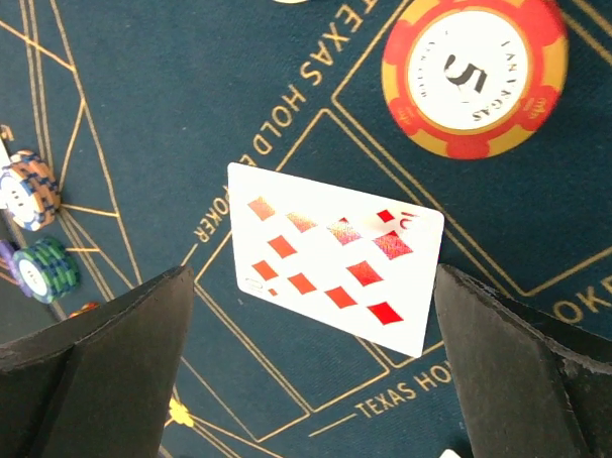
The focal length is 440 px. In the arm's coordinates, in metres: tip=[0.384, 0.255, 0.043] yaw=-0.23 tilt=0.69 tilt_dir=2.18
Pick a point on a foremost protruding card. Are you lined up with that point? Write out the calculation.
Foremost protruding card: at (337, 245)
Spot straight below the gripper: (343, 269)
Offset right in the image ≈ -0.002 m
Offset up in the image ≈ 0.010 m
Image right, in the arm's axes = (cos(yaw), sin(yaw)) = (cos(-0.23), sin(-0.23)) = (0.974, -0.228)
Image up, in the arm's axes = (-sin(yaw), cos(yaw)) = (0.228, 0.974)
Move = offset right × image right + offset up × image up = -0.002 × (0.974, -0.228) + 0.010 × (0.228, 0.974) = (0.000, 0.010) m
New position = tip + move = (0.384, 0.255) + (0.000, 0.010) = (0.384, 0.265) m
Length of the move = √(0.000² + 0.010²) = 0.010 m
Lined up (within 0.02 m)? 0.010 < 0.02, so yes
